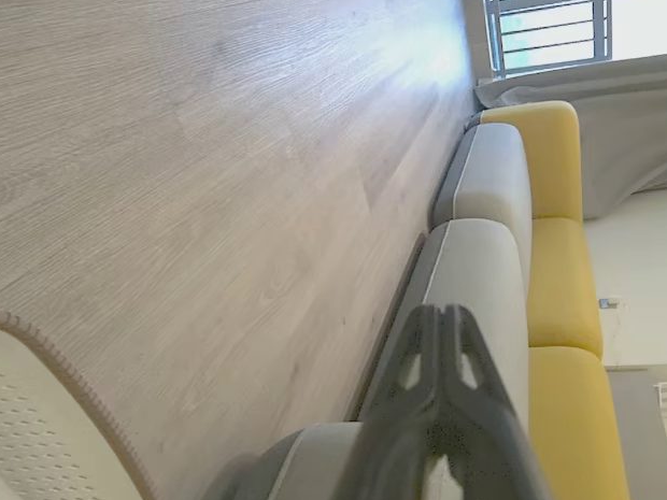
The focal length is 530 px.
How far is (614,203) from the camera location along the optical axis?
3459 millimetres

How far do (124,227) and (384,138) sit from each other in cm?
108.4

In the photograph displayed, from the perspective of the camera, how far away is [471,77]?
3.465 m

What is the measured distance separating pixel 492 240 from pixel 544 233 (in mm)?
1258

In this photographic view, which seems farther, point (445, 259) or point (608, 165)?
point (608, 165)

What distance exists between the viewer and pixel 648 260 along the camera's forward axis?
2867mm

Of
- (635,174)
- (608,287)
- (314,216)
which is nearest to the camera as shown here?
(314,216)

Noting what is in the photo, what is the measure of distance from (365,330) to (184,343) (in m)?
0.665

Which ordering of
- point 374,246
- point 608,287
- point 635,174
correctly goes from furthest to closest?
point 635,174, point 608,287, point 374,246

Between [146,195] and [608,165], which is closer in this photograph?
[146,195]

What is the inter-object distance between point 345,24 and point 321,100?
321 mm

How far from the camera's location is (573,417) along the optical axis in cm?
169.3

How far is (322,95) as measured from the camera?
49.11 inches

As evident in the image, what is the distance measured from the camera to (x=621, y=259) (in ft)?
9.721

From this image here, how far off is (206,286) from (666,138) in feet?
11.706

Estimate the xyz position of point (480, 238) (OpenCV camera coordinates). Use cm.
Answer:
(49.4, -4.2, 174.3)

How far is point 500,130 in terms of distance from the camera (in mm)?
2721

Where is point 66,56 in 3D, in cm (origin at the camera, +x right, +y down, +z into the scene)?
(-28.5, -21.1, 64.1)

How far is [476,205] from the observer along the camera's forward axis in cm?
198.8

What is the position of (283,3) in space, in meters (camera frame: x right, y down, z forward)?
(-0.098, -0.498, 1.107)

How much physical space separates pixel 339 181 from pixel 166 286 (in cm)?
63.5

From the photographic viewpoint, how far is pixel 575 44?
3.457 m

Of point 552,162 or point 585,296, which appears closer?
point 585,296
